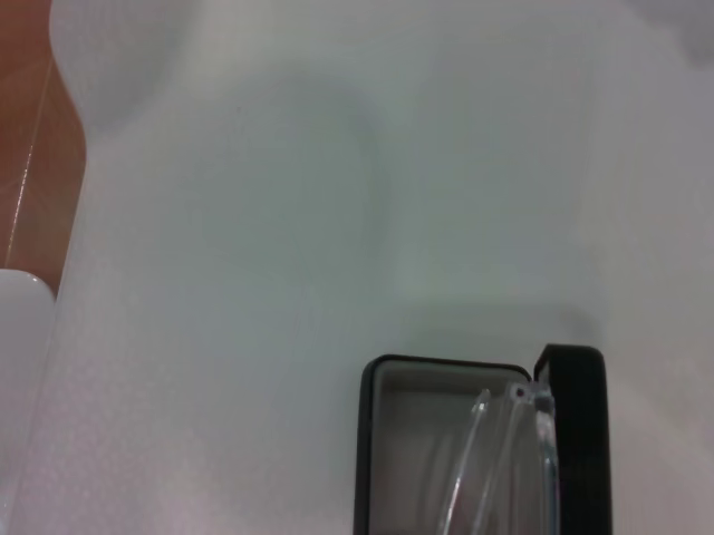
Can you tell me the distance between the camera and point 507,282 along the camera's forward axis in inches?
11.85

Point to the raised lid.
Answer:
[580, 447]

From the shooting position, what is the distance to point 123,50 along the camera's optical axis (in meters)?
0.28

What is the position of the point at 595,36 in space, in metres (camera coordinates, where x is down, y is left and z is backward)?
(-0.117, -0.115, -0.342)

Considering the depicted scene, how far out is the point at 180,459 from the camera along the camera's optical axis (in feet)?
0.81

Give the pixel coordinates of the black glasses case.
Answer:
(370,447)

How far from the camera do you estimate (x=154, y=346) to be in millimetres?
253

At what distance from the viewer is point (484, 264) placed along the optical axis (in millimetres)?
300

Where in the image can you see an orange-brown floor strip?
[28, 134]

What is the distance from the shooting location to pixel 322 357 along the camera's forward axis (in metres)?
0.27

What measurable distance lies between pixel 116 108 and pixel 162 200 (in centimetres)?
4.1

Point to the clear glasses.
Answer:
(504,451)

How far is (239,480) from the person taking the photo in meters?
0.25

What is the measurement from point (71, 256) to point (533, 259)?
0.19 m

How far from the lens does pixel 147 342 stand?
253 mm

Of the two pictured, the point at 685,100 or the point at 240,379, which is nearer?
the point at 240,379

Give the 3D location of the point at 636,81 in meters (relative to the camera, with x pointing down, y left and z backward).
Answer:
(-0.094, -0.137, -0.343)

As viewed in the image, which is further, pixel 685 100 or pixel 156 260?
pixel 685 100

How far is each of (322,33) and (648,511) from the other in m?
0.26

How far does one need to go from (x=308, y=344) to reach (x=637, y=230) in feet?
0.56
